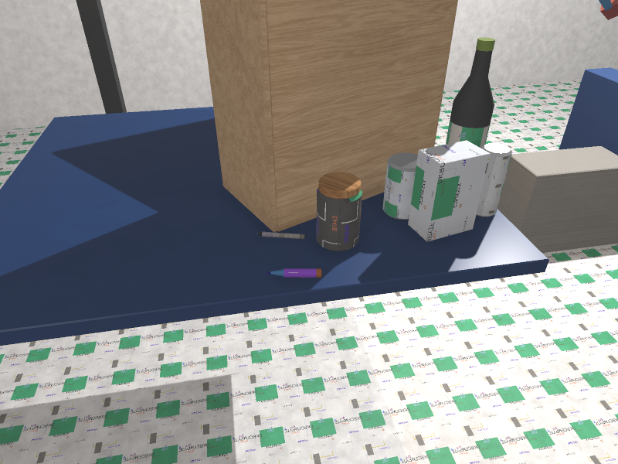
Let me check the distance from the marker at (297, 273) to the pen at (282, 235). (in inches) Number only. Answer: 4.6
Guess how far the box at (447, 189) is from the lens. (in inches) Number only. Answer: 30.3
Is the marker at (297, 273) less than 19 inches from the camera? Answer: nope
Camera distance of the spot at pixel (546, 233)? (in inches) Number only. Answer: 87.5
Give me the range from the camera to the spot at pixel (239, 149). (in inches) Number only. Answer: 33.7
As seen in the photo, which lies farther from the camera: the spot at pixel (327, 151) or the spot at pixel (521, 181)? Answer: spot at pixel (521, 181)
Compute the depth of the spot at pixel (219, 79) in camera coordinates. (in inches) Number only. Answer: 32.6
Quick one: depth of the pen at (282, 235)? (in inches) Number only. Answer: 32.6
